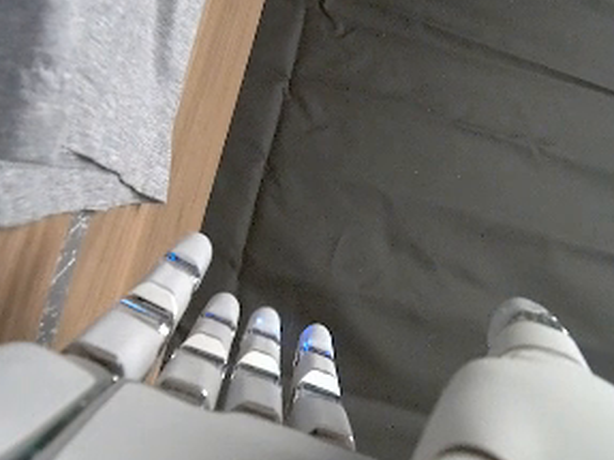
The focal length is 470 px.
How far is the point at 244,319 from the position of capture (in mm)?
478

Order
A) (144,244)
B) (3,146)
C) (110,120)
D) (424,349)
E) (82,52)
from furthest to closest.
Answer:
(424,349) > (144,244) > (110,120) > (82,52) > (3,146)

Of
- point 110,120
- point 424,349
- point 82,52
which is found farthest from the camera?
point 424,349

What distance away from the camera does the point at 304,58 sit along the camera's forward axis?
536mm

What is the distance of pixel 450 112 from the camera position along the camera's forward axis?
0.535 metres

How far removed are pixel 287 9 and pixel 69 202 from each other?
39.8 cm

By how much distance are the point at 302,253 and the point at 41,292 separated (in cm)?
30.9

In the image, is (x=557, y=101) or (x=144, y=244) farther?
(x=557, y=101)

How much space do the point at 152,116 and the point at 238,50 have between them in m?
0.215

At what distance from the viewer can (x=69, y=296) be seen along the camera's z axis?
0.777 ft

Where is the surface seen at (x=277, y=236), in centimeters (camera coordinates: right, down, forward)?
(-3.2, 0.8, 49.7)

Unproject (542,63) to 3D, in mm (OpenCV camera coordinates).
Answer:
(259, -166, 553)

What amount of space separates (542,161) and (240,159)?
1.070 ft

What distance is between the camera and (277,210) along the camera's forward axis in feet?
1.647

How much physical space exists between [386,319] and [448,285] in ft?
0.244

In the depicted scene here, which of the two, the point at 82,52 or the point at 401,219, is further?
the point at 401,219

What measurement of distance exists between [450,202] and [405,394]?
19.5 centimetres

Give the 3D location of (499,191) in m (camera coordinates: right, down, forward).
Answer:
(0.207, -0.036, 0.522)

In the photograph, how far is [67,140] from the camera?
7.91 inches

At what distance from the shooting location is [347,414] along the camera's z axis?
46.7 cm

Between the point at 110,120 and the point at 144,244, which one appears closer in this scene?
the point at 110,120

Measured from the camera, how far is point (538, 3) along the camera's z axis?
0.567 m

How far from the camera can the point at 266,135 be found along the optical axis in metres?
0.516
